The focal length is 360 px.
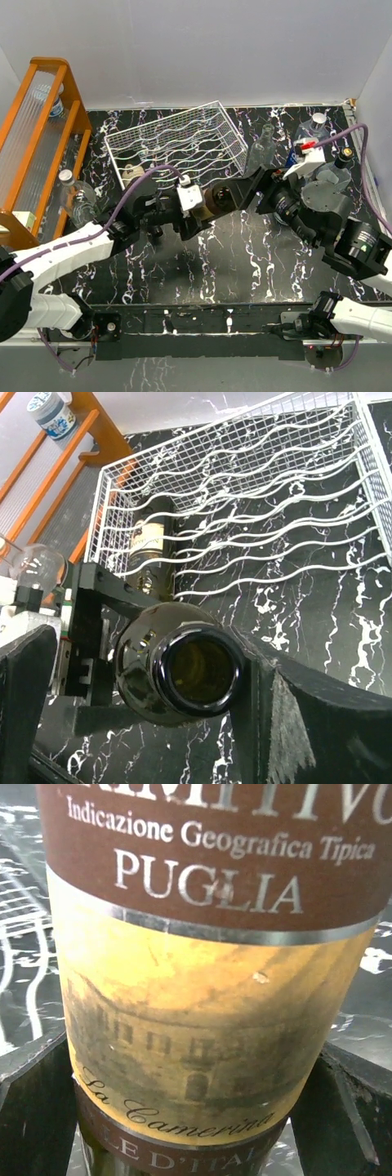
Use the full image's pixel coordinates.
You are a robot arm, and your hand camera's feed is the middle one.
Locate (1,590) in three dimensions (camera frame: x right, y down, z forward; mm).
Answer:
(-117, 2, 201)

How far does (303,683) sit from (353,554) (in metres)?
0.45

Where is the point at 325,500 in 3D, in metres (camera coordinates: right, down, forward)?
(0.190, -0.130, 0.550)

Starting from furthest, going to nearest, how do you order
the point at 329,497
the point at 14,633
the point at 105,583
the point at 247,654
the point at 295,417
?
the point at 295,417, the point at 329,497, the point at 105,583, the point at 14,633, the point at 247,654

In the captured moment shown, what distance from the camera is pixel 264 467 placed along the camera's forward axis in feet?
1.99

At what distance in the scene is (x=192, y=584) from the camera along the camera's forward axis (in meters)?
0.57

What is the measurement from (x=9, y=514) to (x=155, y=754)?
0.49 metres

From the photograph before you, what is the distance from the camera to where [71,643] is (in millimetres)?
256

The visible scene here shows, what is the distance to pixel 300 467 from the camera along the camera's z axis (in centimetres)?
59.8

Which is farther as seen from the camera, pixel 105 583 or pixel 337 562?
pixel 337 562

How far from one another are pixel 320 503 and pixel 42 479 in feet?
1.68

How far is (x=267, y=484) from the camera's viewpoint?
0.61 metres

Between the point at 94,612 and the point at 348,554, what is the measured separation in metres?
0.36

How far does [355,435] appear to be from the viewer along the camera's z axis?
57.0 centimetres

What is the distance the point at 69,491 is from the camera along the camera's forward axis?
837mm

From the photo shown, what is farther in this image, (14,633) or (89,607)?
(89,607)

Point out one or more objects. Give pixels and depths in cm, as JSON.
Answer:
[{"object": "rack", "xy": [268, 490], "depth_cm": 60.3}]

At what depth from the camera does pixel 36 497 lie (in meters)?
0.59
